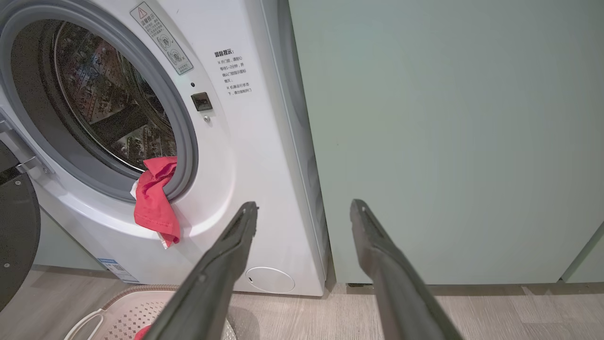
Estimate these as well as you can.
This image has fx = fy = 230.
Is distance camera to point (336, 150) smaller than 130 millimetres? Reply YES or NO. NO
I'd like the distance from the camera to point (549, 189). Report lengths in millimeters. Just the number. 293
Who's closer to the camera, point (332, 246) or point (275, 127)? point (275, 127)
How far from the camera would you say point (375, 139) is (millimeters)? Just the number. 286
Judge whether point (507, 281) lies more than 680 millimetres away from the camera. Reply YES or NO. NO
